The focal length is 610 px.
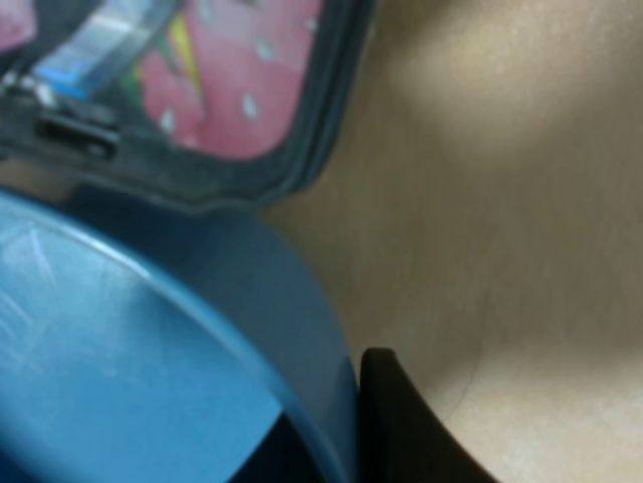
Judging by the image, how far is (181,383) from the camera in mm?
127

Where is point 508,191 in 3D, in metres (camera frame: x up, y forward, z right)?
(0.011, 0.126, 0.037)

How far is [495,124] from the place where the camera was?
123mm

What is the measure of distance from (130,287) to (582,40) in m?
0.10

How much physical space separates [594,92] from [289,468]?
0.299ft

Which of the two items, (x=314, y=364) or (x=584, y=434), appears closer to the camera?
(x=314, y=364)

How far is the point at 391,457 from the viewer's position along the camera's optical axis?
84 mm

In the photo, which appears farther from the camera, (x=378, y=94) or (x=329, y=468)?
(x=378, y=94)

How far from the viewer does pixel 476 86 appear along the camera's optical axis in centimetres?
12.1

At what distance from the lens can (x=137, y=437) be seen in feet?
0.43

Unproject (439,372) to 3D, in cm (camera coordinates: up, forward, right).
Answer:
(-2.8, 13.6, 2.5)

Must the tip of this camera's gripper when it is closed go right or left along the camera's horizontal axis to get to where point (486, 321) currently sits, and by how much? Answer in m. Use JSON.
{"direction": "right", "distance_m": 0.031}

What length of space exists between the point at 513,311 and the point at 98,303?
0.09 m

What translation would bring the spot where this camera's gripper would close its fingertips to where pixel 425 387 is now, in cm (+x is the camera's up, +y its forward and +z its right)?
(-0.2, 1.3, 1.9)

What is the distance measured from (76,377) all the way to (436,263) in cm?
7.9

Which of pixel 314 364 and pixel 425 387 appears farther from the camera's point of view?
pixel 425 387

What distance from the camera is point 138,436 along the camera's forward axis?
0.13m

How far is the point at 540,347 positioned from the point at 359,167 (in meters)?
0.06

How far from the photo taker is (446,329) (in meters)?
0.13

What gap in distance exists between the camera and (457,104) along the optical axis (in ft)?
0.40

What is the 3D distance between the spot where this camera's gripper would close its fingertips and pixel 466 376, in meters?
0.03

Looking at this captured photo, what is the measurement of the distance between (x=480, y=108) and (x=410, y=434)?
0.07 m

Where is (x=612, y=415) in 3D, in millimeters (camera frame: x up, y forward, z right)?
(-38, 137, 63)

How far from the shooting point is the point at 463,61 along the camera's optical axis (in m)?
0.12
